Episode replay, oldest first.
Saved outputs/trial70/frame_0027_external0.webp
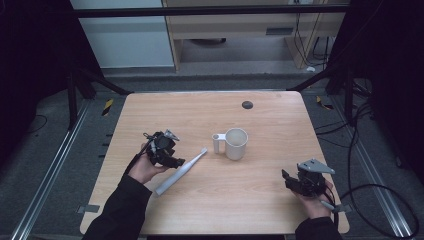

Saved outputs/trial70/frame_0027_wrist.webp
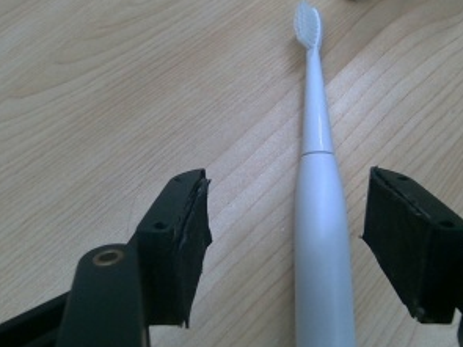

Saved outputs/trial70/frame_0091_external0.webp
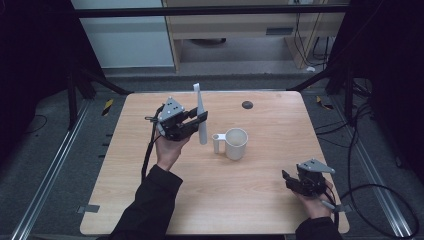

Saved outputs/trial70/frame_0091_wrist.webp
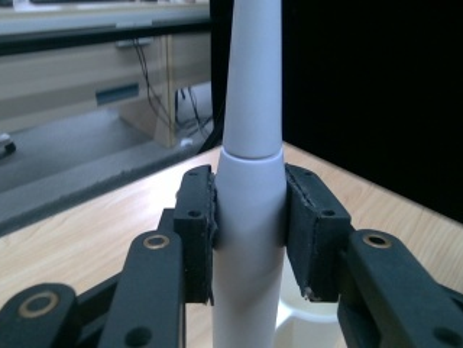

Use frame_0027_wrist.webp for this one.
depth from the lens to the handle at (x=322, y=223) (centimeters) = 15.1
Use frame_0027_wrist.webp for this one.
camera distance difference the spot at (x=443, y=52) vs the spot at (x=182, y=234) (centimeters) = 10.7
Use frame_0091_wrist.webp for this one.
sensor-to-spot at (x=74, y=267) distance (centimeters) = 35.3
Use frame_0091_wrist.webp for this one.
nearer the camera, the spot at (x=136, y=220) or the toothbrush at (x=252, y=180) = toothbrush at (x=252, y=180)
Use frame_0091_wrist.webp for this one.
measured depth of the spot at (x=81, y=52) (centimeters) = 126.3
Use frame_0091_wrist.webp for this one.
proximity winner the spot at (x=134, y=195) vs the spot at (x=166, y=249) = spot at (x=166, y=249)
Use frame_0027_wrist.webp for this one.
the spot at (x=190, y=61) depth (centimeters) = 19.1
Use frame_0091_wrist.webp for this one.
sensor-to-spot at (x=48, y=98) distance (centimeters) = 124.2
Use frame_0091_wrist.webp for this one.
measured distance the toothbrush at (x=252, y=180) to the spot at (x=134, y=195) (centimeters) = 41.0
